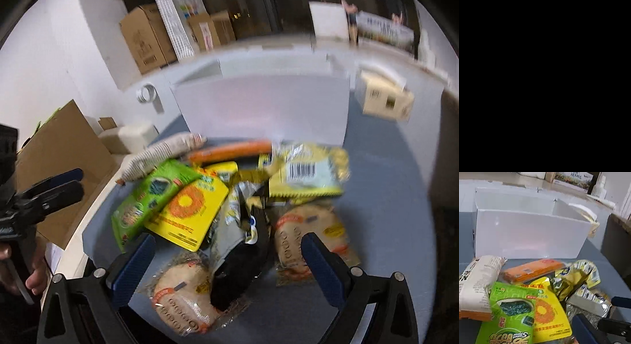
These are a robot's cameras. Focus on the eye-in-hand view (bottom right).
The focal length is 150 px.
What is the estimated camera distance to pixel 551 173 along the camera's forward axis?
80.1cm

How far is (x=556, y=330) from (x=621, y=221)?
2.329 feet

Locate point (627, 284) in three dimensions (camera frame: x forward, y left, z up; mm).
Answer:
(1290, -836, -233)

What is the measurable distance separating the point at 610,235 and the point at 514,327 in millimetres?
888

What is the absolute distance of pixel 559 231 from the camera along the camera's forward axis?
0.339 m

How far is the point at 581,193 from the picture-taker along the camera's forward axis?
858 millimetres

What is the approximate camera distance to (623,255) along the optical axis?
112.4cm

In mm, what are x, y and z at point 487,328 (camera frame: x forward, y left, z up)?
(164, 71, -91)

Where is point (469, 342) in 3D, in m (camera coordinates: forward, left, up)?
(0.162, 0.102, -0.119)

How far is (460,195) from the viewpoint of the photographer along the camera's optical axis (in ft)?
1.420

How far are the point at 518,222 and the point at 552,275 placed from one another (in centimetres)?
13.4

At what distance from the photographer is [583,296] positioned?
23.6 centimetres

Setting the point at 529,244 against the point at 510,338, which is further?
the point at 529,244

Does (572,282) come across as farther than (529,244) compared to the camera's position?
No

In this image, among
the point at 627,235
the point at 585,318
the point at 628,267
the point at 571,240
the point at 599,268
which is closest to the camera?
the point at 585,318

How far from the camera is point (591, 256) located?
487 millimetres

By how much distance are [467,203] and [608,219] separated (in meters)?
0.737

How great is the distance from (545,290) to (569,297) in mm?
46

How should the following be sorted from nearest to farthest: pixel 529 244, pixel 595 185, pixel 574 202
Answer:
pixel 529 244 < pixel 574 202 < pixel 595 185

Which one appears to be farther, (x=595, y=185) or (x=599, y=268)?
(x=595, y=185)

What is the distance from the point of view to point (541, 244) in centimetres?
34.5

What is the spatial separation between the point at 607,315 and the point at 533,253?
21.7 cm

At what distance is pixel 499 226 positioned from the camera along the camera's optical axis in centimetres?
27.0
